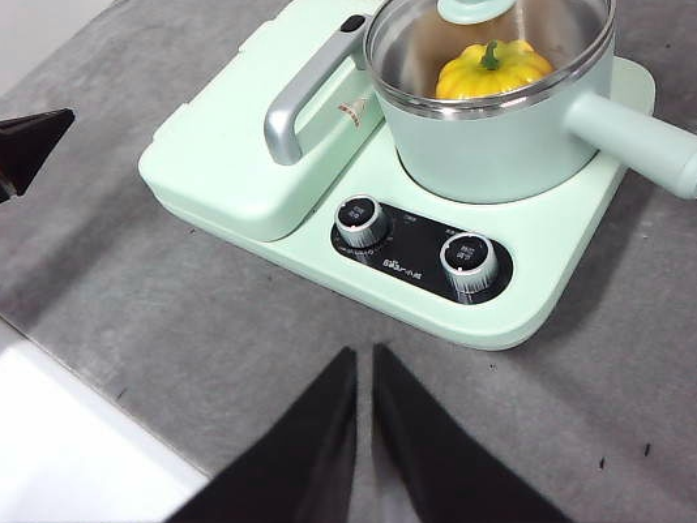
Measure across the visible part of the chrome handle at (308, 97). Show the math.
Physical span ≈ 13.2 cm
Edges: (270, 151), (368, 16)
Apparent span = sqrt((368 - 270)^2 + (151 - 16)^2) = 167 px
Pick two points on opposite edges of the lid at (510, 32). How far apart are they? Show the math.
Physical span ≈ 15.5 cm
Edges: (368, 32), (612, 32)
Apparent span = 612 - 368 = 244 px
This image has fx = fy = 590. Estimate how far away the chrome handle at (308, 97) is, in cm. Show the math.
Distance = focal length * physical span / apparent span = 590 * 13.2 / 167 = 46.6 cm
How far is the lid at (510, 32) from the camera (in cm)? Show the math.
Distance = focal length * physical span / apparent span = 590 * 15.5 / 244 = 37.5 cm
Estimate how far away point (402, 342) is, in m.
0.42
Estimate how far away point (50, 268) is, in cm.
57.9
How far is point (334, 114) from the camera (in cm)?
45.1
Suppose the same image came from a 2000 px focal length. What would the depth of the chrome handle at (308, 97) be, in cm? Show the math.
Distance = focal length * physical span / apparent span = 2000 * 13.2 / 167 = 158.1 cm
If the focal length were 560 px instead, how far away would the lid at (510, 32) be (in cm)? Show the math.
Distance = focal length * physical span / apparent span = 560 * 15.5 / 244 = 35.6 cm
